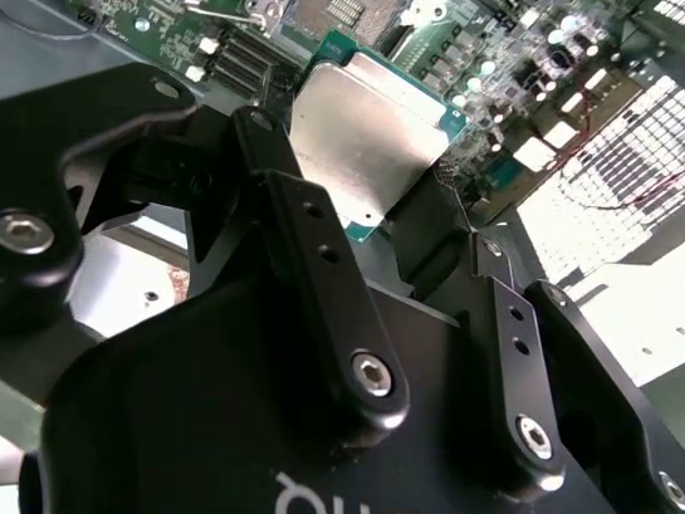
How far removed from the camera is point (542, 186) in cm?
38.0

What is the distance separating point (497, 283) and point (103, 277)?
15.83 inches

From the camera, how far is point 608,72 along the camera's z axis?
1.023ft

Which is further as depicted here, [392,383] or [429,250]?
[429,250]

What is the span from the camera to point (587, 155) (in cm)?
36.9

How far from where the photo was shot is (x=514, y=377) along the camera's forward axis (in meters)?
0.087

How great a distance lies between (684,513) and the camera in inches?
3.46

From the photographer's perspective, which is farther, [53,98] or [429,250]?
[429,250]

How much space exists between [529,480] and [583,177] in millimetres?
357

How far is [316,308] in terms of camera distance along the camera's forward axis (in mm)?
73

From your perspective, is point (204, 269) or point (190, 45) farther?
point (190, 45)

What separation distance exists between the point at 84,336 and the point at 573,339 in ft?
0.333

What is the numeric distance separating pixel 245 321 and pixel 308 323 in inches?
0.40

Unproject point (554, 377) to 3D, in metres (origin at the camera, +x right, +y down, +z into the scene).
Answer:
(0.049, 0.028, 0.117)

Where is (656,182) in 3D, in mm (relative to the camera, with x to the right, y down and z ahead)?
(237, -56, 383)

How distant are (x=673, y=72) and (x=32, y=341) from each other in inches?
12.96

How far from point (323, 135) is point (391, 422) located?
9.9 centimetres

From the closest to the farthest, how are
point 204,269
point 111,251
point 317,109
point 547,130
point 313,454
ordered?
1. point 313,454
2. point 204,269
3. point 317,109
4. point 547,130
5. point 111,251

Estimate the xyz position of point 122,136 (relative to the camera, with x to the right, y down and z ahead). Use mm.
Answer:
(-41, -22, 90)

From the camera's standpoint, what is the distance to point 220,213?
0.108 meters

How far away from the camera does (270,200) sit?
0.290ft

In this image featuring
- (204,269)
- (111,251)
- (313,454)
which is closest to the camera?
(313,454)

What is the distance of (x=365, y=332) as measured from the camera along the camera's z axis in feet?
0.244
